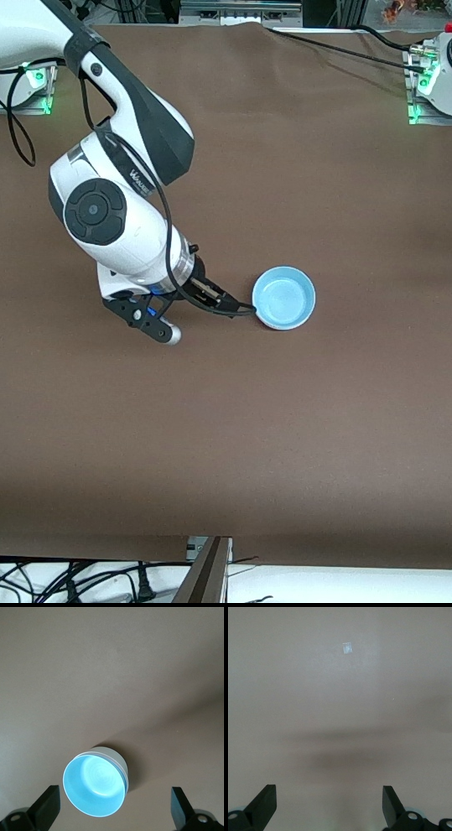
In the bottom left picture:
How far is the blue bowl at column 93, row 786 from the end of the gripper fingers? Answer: 9.2 in
